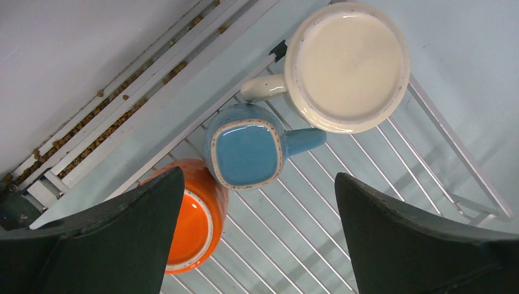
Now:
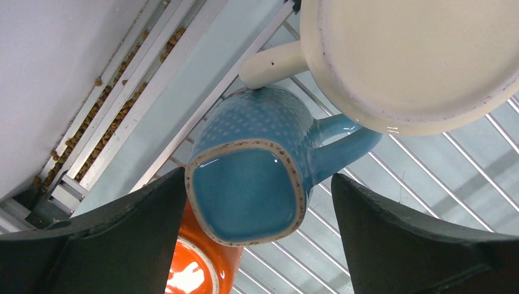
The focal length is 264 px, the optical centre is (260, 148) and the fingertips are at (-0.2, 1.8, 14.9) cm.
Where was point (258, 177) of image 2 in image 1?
[256, 143]
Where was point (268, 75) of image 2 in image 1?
[263, 91]
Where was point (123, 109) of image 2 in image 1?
[122, 117]
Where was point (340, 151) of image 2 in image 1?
[301, 141]
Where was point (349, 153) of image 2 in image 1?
[306, 142]
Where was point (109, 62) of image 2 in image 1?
[114, 79]
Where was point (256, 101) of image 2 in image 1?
[249, 109]
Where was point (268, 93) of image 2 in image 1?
[257, 105]
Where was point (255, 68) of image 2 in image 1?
[254, 86]
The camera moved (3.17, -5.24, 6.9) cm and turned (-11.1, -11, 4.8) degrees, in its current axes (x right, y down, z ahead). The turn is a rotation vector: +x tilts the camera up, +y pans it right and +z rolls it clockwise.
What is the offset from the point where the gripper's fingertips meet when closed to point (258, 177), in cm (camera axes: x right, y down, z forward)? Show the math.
Same point in image 1: (256, 143)
Lens distortion: small
Without the rotation = (256, 143) rotated by (11.1, 11, -4.8) degrees = (305, 89)
Parallax in y = 89 − 177 = -88 px
Pixels from centre = 89 − 148 = -59 px
Depth = (focal length × move down − pixels from centre × move ahead) / parallax = (264 × (-5.24) − (-59) × 6.9) / (-88) = (-1383.36 − (-407.1)) / (-88) = -976.26 / (-88) = 11.1 cm
Right of the camera = (x − centre x) × depth / focal length = (258 − 260) × 11.1 / 264 = -0.1 cm
Down from the camera = (y − centre y) × depth / focal length = (177 − 148) × 11.1 / 264 = 1.2 cm
From the fingertips = (right, down, depth) − fingertips = (-0.1, 1.2, 11.1) − (-0.2, 1.8, 14.9) = (0.1, -0.6, -3.8) cm
Would the fingertips close on that exact spot? no
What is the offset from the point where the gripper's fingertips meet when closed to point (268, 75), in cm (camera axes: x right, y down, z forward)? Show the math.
Same point in image 1: (263, 91)
Lens distortion: small
Without the rotation = (263, 91) rotated by (11.1, 11, -4.8) degrees = (309, 30)
Parallax in y = 30 − 75 = -45 px
Pixels from centre = 30 − 148 = -118 px
Depth = (focal length × move down − pixels from centre × move ahead) / parallax = (264 × (-5.24) − (-118) × 6.9) / (-45) = (-1383.36 − (-814.2)) / (-45) = -569.16 / (-45) = 12.6 cm
Right of the camera = (x − centre x) × depth / focal length = (268 − 260) × 12.6 / 264 = 0.4 cm
Down from the camera = (y − centre y) × depth / focal length = (75 − 148) × 12.6 / 264 = -3.5 cm
From the fingertips = (right, down, depth) − fingertips = (0.4, -3.5, 12.6) − (-0.2, 1.8, 14.9) = (0.6, -5.3, -2.3) cm
Would the fingertips close on that exact spot? no
